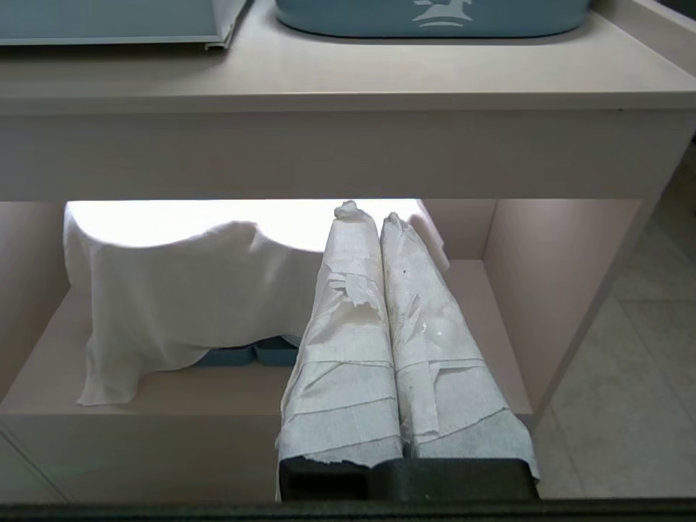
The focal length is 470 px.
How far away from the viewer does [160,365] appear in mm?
721

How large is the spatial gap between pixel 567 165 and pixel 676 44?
5.31 inches

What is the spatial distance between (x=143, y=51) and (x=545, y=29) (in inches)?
14.92

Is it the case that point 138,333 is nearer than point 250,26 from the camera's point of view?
No

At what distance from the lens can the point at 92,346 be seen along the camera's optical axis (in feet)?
2.322

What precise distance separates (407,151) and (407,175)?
0.082 feet

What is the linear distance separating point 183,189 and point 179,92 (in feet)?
0.301

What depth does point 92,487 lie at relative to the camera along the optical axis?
2.814 feet

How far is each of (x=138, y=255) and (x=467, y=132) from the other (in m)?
0.445

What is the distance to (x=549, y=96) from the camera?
14.43 inches

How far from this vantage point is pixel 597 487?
1.004 meters

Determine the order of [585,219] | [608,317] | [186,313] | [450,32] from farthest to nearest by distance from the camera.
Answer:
1. [608,317]
2. [186,313]
3. [585,219]
4. [450,32]

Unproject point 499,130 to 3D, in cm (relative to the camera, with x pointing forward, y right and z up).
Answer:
(39.0, 12.5, 10.7)

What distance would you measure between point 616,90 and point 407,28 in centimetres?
19.4

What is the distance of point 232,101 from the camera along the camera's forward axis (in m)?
0.363

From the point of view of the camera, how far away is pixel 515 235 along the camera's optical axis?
76.8cm

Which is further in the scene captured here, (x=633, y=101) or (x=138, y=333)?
(x=138, y=333)

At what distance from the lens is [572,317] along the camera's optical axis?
1.904ft

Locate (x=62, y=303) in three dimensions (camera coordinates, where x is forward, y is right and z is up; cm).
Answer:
(83.8, -51.7, -7.7)

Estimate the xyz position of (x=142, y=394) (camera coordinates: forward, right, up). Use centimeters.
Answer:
(70.9, -31.4, -20.4)

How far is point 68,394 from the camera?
70.9cm

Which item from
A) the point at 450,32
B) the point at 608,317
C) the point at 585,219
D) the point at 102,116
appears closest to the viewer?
the point at 102,116

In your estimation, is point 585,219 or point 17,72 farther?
point 585,219
